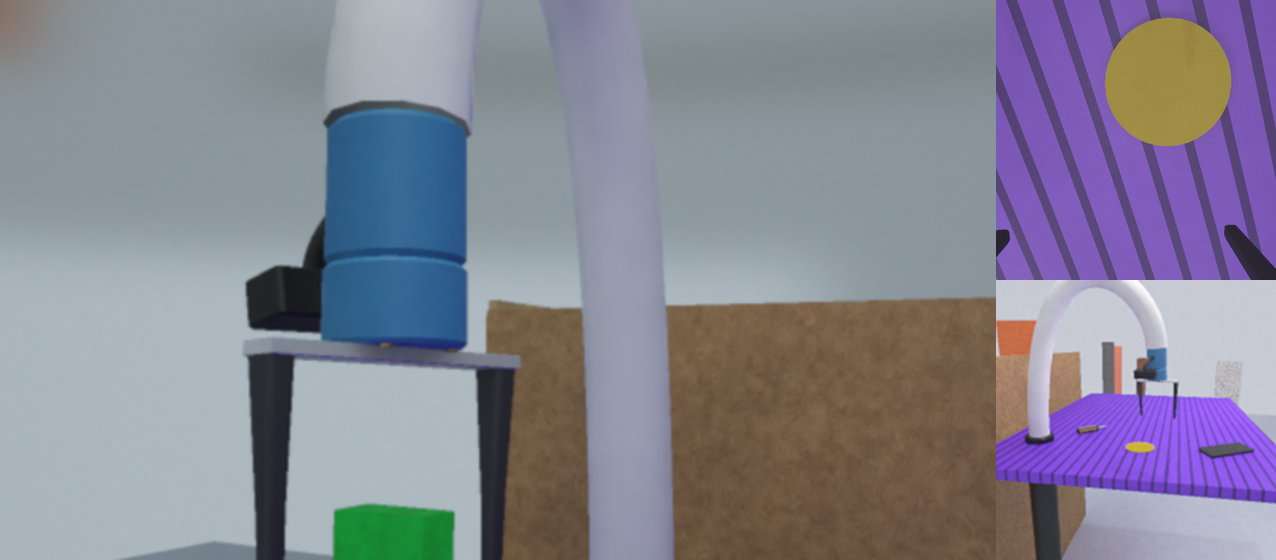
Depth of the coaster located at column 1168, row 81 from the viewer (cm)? approx. 20.0 cm
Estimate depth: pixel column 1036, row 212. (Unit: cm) approx. 23.0 cm
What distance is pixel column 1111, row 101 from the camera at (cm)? approx. 20.4 cm
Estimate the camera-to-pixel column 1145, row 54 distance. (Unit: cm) approx. 19.7 cm
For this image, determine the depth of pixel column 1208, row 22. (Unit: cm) approx. 19.4 cm
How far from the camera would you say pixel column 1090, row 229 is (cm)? approx. 23.1 cm
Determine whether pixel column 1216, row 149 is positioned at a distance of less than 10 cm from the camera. no
